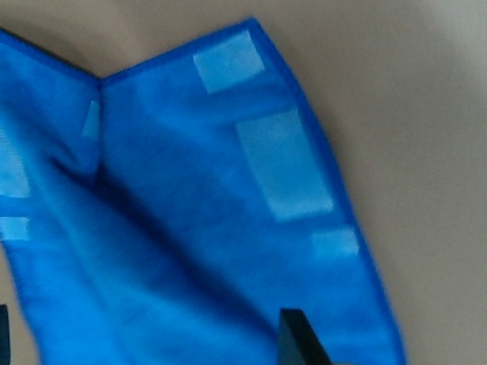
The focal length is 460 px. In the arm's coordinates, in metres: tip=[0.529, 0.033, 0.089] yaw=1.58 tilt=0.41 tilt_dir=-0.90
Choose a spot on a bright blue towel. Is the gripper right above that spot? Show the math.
Bright blue towel: at (166, 196)
Spot straight below the gripper: (210, 205)
Gap right in the picture ~ -0.025 m
Gap up in the picture ~ 0.002 m
Picture right, in the arm's axes = (cos(yaw), sin(yaw)) = (cos(1.58), sin(1.58)) = (-0.009, 1.000)
Picture up, in the arm's axes = (-sin(yaw), cos(yaw)) = (-1.000, -0.009)
Move = gap right * picture right + gap up * picture up = -0.025 * (-0.009, 1.000) + 0.002 * (-1.000, -0.009) = (-0.002, -0.025) m
Target = tip + move = (0.529, 0.033) + (-0.002, -0.025) = (0.527, 0.008) m
Distance to move = sqrt((-0.002)**2 + (-0.025)**2) = 0.025 m
Lined up (within 0.02 m)? 0.025 >= 0.02, so no
